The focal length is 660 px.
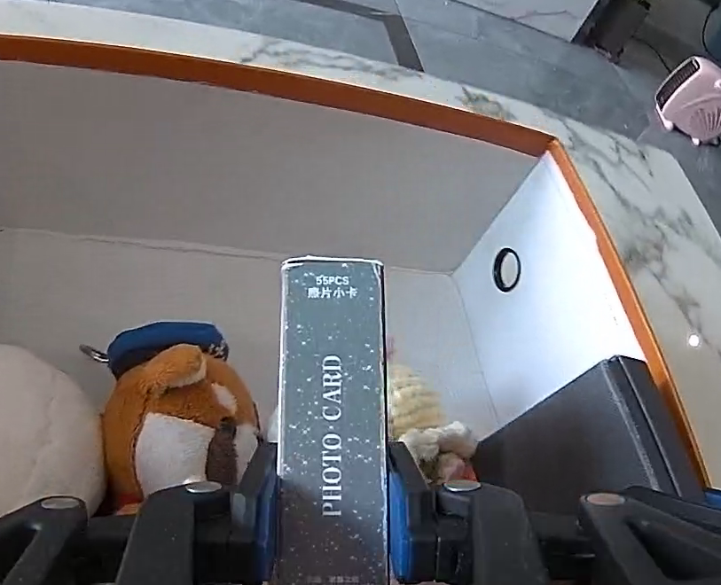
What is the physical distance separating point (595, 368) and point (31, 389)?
7.47 inches

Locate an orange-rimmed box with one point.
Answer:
(246,65)

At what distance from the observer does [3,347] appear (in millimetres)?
203

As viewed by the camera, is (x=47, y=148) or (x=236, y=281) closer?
(x=47, y=148)

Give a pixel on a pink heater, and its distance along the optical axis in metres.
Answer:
[697, 105], 1.722 metres

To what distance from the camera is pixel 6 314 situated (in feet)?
0.890

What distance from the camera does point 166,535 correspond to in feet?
0.272

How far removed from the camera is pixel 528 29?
1.819m

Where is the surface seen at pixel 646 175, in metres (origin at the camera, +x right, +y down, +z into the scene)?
(0.287, -0.117, 0.611)

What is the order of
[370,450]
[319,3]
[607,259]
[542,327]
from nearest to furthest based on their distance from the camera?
[370,450], [607,259], [542,327], [319,3]

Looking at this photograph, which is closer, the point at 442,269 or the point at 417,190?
the point at 417,190

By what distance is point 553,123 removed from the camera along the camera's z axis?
59.1 cm

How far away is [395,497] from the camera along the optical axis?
11.8cm

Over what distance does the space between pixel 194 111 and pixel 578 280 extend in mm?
188

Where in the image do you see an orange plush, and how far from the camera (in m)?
[178,409], 0.210 m

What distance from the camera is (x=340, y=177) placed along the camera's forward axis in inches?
12.00

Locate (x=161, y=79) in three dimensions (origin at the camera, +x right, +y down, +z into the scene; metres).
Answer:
(-0.077, -0.084, 0.242)

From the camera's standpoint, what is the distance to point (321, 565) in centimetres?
11.7

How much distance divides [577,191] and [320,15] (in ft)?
4.102

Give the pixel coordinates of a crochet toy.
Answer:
(418, 409)

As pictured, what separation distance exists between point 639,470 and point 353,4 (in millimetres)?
1502
